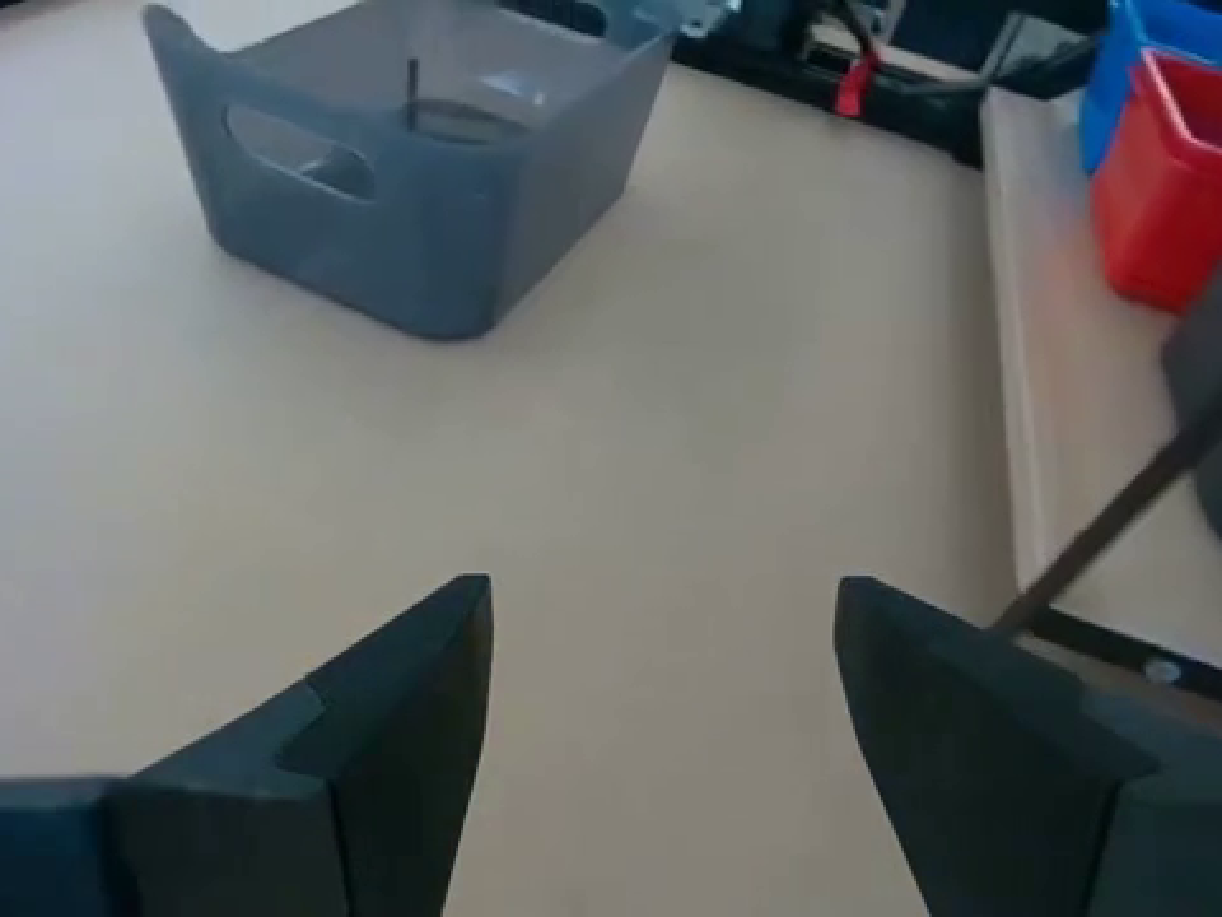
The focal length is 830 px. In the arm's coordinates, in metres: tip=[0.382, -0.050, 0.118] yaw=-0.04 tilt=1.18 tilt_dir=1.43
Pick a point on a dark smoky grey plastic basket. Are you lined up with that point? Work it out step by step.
Dark smoky grey plastic basket: pixel (413, 136)
Spot straight below the gripper: (523, 906)
Error right in the image ~ -0.061 m
Error up in the image ~ 0.177 m
Image right, in the arm's axes = (cos(yaw), sin(yaw)) = (cos(-0.04), sin(-0.04)) = (0.999, -0.040)
Image up, in the arm's axes = (-sin(yaw), cos(yaw)) = (0.040, 0.999)
Move = error right * image right + error up * image up = -0.061 * (0.999, -0.040) + 0.177 * (0.040, 0.999) = (-0.054, 0.179) m
New position = tip + move = (0.382, -0.050) + (-0.054, 0.179) = (0.328, 0.129) m
Length of the move = sqrt((-0.054)**2 + 0.179**2) = 0.187 m
Lined up (within 0.02 m)? 0.187 >= 0.02, so no
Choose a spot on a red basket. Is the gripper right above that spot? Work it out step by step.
Red basket: pixel (1182, 156)
Spot straight below the gripper: (523, 906)
Error right in the image ~ 0.207 m
Error up in the image ~ 0.231 m
Image right, in the arm's axes = (cos(yaw), sin(yaw)) = (cos(-0.04), sin(-0.04)) = (0.999, -0.040)
Image up, in the arm's axes = (-sin(yaw), cos(yaw)) = (0.040, 0.999)
Move = error right * image right + error up * image up = 0.207 * (0.999, -0.040) + 0.231 * (0.040, 0.999) = (0.216, 0.222) m
New position = tip + move = (0.382, -0.050) + (0.216, 0.222) = (0.598, 0.172) m
Length of the move = sqrt(0.216**2 + 0.222**2) = 0.310 m
Lined up (within 0.02 m)? 0.310 >= 0.02, so no
